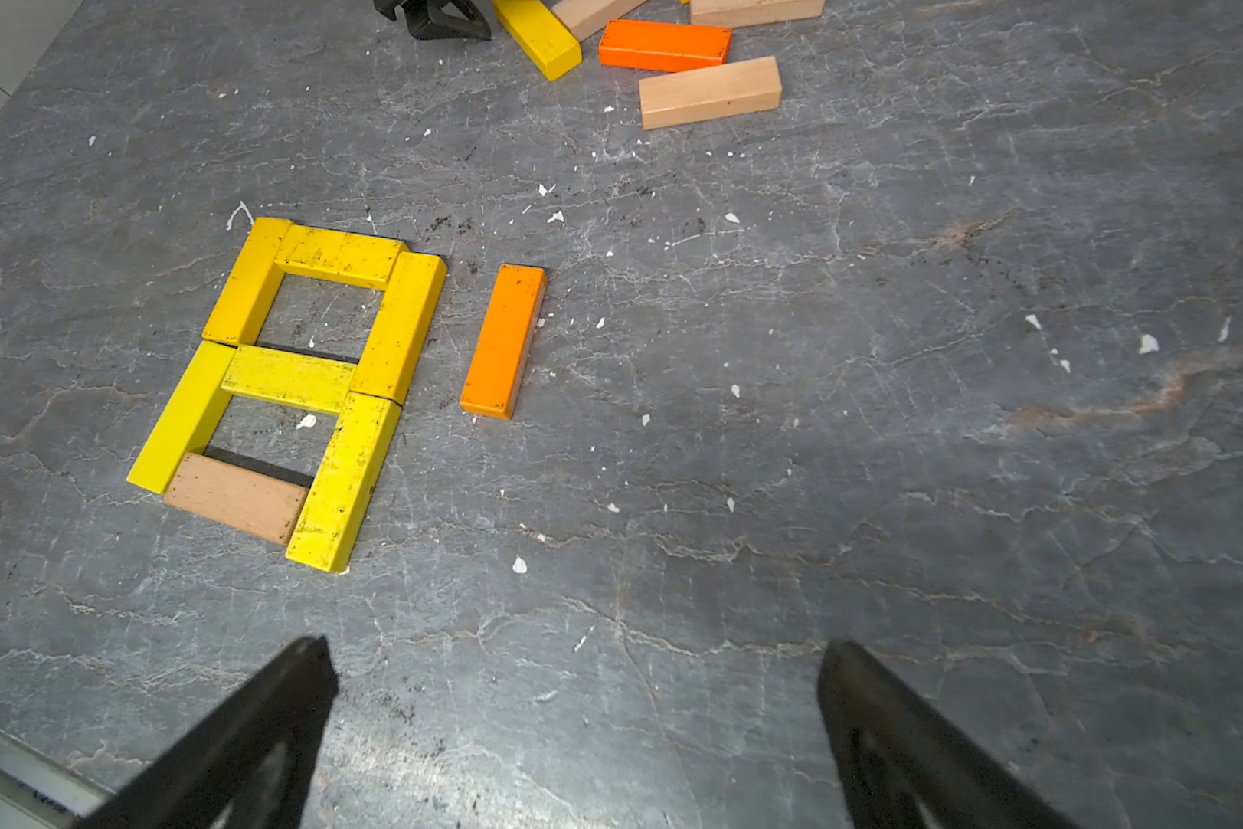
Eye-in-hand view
Operator: How wide does the yellow block at (336, 505) measure? Give it in meters.
Robot: About 0.032m.
Operator: Determine the distance from the orange block at (637, 45) to the yellow block at (336, 505). Give it in meters.
Robot: About 0.343m.
